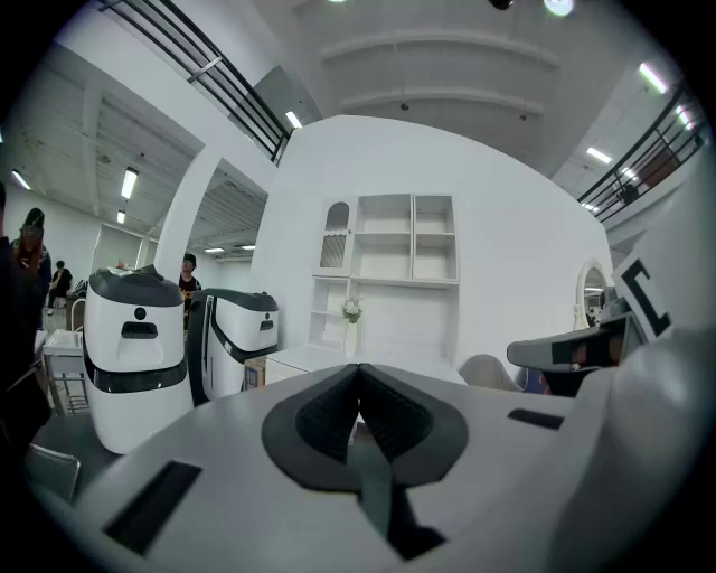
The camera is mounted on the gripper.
sensor-to-pixel (500, 207) distance - 109.7 centimeters
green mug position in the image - green mug not found
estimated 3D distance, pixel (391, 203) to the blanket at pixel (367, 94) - not in frame
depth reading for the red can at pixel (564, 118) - not visible
desk pixel - (320, 358)
